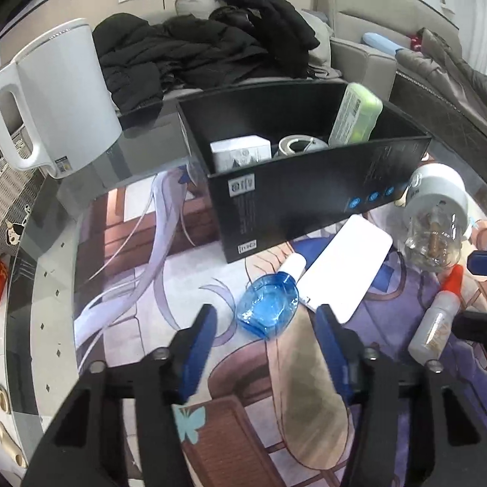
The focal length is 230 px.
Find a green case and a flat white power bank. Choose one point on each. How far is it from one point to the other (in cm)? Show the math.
Green case: pixel (356, 112), depth ≈ 15.7 cm
Flat white power bank: pixel (347, 262), depth ≈ 14.4 cm
Gap in the image plane ≈ 12.5 cm
Depth gap = 15.7 - 14.4 = 1.3 cm
Straight-line distance = sqrt(gap in the image plane^2 + depth gap^2) = sqrt(12.5^2 + 1.3^2) = 12.6 cm
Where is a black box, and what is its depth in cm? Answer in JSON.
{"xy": [306, 187], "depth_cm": 12.2}
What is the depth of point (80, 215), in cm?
17.8
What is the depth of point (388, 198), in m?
0.177
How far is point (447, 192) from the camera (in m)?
0.122
